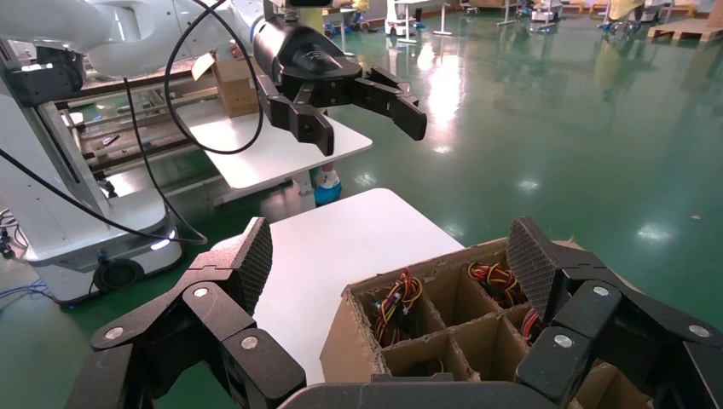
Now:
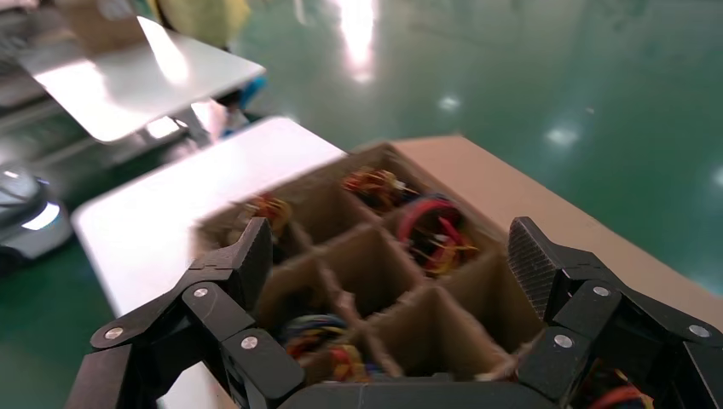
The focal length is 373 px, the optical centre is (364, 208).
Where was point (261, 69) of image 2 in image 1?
[371, 143]
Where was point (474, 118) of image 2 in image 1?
[559, 207]
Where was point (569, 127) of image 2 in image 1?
[665, 230]
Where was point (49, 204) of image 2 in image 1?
[169, 229]
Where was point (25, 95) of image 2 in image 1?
[170, 138]
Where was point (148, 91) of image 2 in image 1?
[276, 151]
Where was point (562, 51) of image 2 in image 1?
[659, 150]
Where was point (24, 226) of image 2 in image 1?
[147, 245]
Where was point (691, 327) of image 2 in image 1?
on the gripper
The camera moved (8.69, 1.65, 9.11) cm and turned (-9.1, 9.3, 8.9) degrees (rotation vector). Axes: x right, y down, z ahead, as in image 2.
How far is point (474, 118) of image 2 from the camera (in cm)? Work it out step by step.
In image 1: (559, 207)
Lens distortion: small
Corrected for the turn = (559, 207) rotated by (9.1, -9.3, -8.9) degrees = (483, 125)
Parallax in x = 483 - 474 = 9 px, too small to triangulate
Estimated depth ≈ 197.5 cm
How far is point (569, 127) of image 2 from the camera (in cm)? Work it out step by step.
In image 1: (665, 230)
Lens distortion: small
Corrected for the turn = (665, 230) rotated by (9.1, -9.3, -8.9) degrees = (574, 133)
Parallax in y = 133 - 127 = 6 px, too small to triangulate
Estimated depth ≈ 185.4 cm
